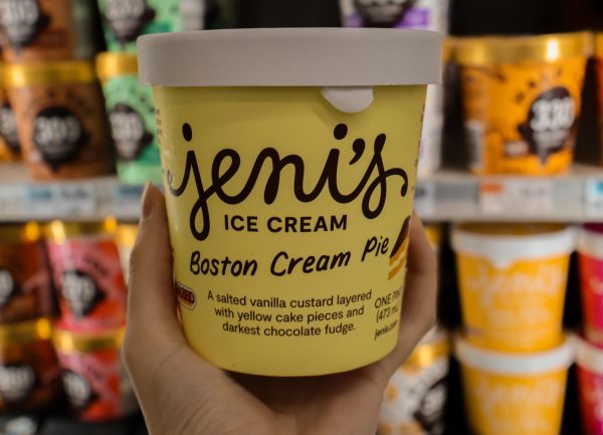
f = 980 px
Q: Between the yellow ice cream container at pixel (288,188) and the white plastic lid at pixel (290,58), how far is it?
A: 41 millimeters
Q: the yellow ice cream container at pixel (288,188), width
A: 112 millimeters
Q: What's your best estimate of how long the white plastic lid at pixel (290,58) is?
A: 94 millimeters
